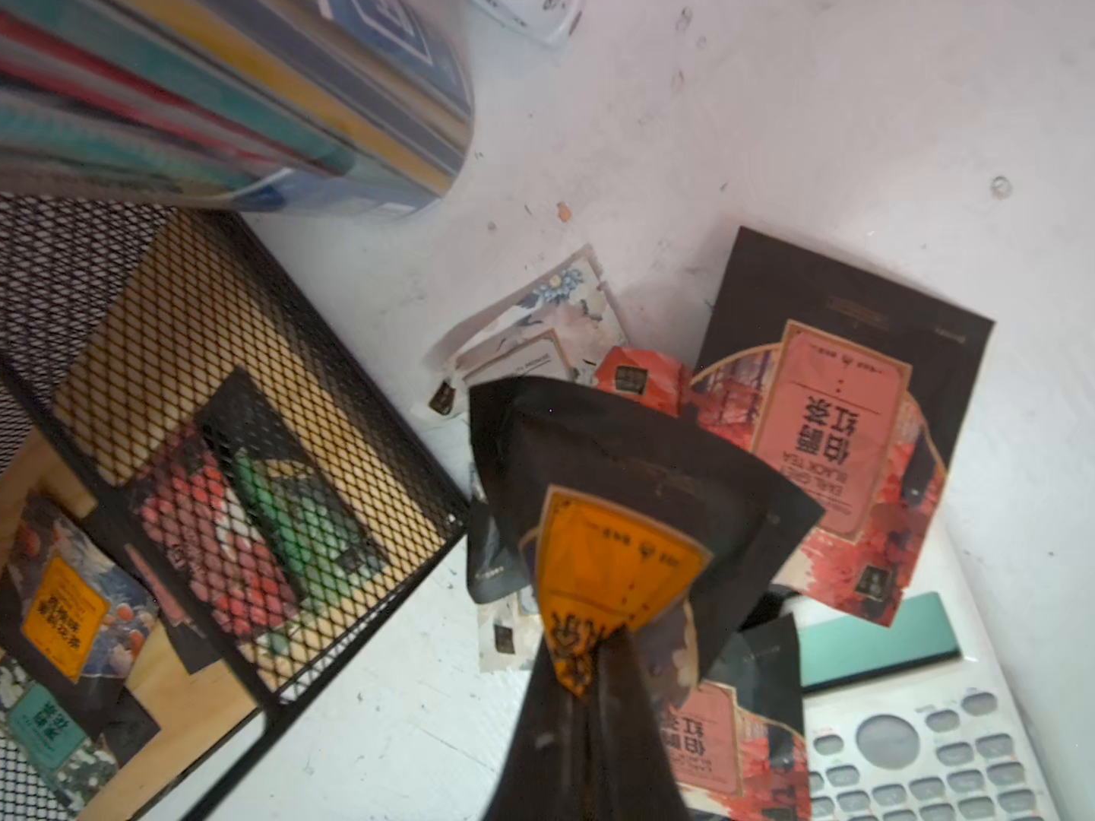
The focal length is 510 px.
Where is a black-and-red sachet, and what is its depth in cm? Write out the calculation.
Position in the image: (832, 430)
Edges: (691, 384), (947, 473)
Span in pixels = √((947 - 691)² + (473 - 384)²) = 271 px
Actual span ≈ 7.4 cm
Distance = focal length × actual span / span in pixels = 510 × 7.4 / 271 = 13.9 cm
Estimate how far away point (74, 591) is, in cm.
22.9
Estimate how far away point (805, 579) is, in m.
0.141
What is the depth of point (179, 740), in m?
0.240
